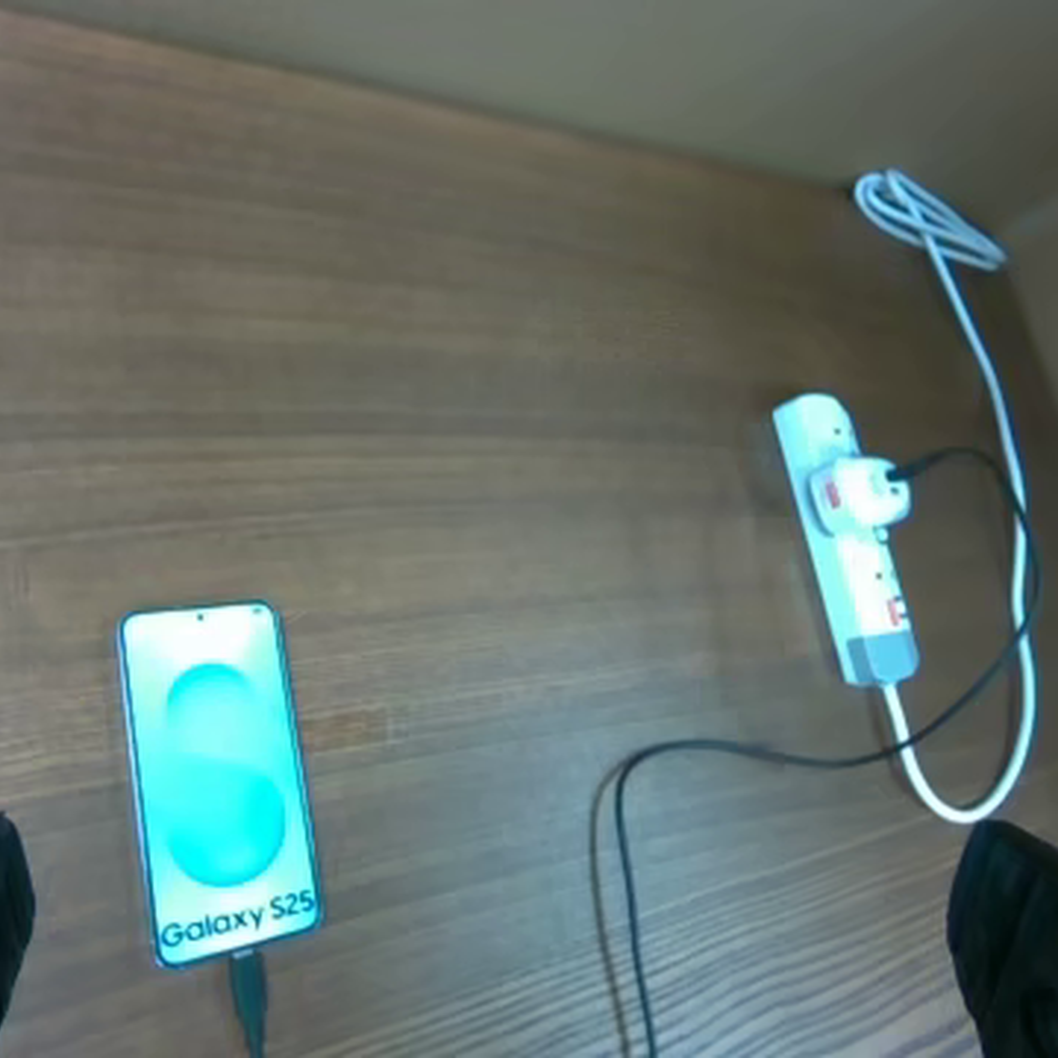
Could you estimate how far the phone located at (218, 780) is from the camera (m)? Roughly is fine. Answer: The camera is 0.41 m from the phone located at (218, 780).
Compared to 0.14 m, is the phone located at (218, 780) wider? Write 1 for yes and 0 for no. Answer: 0
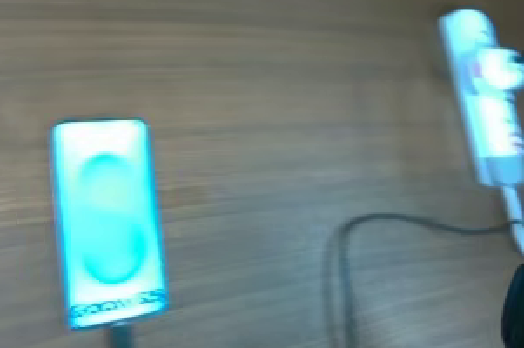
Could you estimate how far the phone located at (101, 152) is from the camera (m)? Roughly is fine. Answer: The camera is 0.42 m from the phone located at (101, 152).
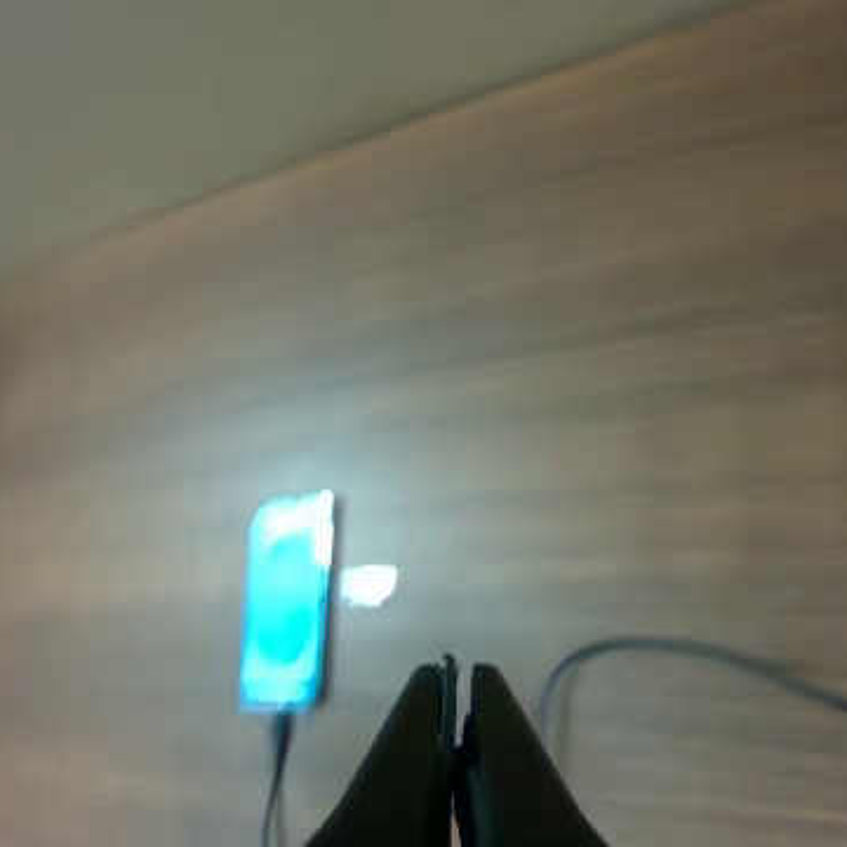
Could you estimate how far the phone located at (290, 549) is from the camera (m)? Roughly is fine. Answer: The camera is 0.56 m from the phone located at (290, 549).
